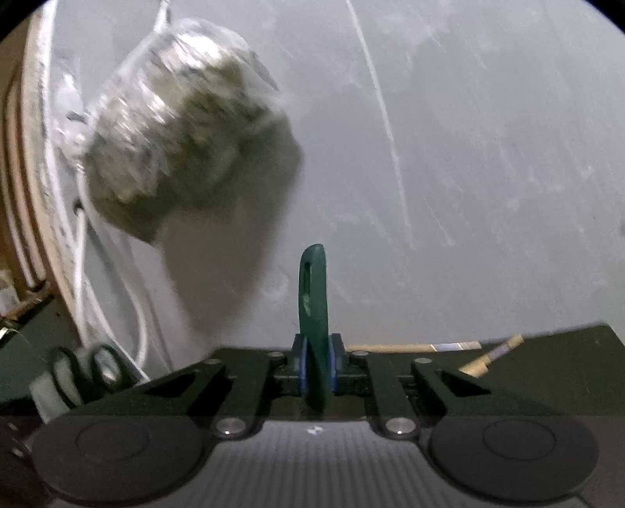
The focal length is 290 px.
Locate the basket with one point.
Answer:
(51, 394)

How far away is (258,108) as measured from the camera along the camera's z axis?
275mm

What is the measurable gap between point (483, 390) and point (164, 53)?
369mm

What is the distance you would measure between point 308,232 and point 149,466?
356 millimetres

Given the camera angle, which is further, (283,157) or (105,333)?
(105,333)

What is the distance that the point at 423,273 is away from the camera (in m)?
0.352

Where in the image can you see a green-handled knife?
[312, 296]

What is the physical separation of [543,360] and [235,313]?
1.582ft

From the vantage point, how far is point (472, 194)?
11.59 inches

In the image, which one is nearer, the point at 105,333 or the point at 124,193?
the point at 124,193

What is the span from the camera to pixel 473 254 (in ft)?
1.050

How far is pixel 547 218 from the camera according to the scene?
267 mm

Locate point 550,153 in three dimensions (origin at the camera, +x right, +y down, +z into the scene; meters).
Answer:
(0.276, -0.136, 0.237)

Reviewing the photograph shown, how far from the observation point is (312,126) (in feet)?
1.069

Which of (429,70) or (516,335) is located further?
(516,335)

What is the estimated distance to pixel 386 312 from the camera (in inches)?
15.37

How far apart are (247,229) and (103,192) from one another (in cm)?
21.2

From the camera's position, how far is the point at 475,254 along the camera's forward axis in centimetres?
31.9

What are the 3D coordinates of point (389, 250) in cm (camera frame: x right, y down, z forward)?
(9.1, -2.4, 35.6)
